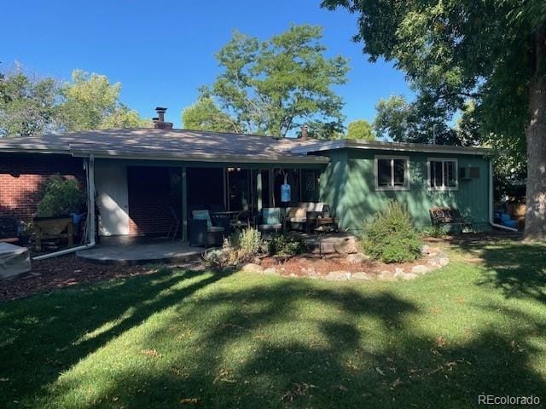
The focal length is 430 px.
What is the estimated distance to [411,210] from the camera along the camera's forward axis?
13.4 m

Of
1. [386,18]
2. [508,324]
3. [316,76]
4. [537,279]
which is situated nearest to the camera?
[508,324]

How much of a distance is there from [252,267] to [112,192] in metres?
6.79

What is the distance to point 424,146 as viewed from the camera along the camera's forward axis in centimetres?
1319

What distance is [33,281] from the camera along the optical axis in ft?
21.7

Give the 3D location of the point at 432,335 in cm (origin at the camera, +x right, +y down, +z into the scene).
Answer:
(154, 127, 419)

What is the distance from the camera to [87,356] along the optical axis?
3.73 m

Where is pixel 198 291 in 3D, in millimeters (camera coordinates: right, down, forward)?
(-1000, 1172, 5801)

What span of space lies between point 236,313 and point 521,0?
6960mm

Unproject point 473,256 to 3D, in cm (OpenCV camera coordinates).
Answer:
(403, 104, 869)

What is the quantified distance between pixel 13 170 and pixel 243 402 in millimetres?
10473

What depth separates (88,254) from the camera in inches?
335

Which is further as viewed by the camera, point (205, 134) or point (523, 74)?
point (205, 134)

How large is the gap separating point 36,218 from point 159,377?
7624 mm

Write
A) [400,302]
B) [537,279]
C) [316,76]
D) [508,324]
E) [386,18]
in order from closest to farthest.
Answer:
[508,324] → [400,302] → [537,279] → [386,18] → [316,76]

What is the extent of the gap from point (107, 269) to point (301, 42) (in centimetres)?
3064

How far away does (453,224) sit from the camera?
14.0 m

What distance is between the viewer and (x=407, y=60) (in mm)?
12586

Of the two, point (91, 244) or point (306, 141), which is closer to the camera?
point (91, 244)

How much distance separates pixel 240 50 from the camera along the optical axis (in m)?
35.9

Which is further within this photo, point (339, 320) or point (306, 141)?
point (306, 141)

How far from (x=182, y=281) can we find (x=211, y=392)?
3.41 metres

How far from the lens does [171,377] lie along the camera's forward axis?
10.8 ft
